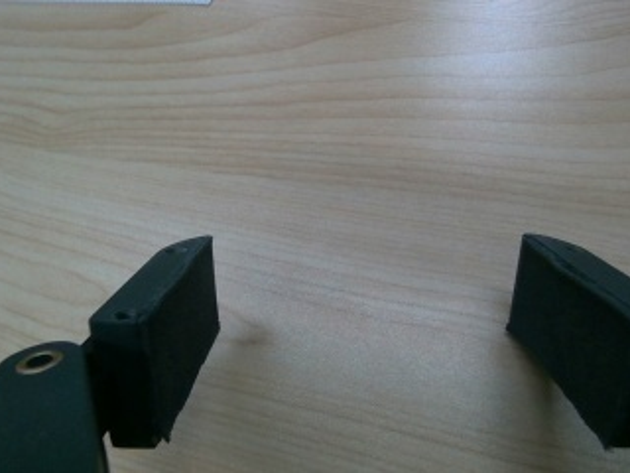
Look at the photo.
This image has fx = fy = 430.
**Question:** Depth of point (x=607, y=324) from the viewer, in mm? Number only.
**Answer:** 62

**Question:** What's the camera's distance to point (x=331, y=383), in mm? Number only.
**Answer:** 104

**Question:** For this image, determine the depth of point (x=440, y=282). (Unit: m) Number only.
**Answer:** 0.113

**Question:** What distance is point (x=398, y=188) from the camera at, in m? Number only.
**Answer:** 0.130

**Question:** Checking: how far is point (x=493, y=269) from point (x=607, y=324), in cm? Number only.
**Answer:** 5.1

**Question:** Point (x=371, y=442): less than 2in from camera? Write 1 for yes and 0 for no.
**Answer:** 0

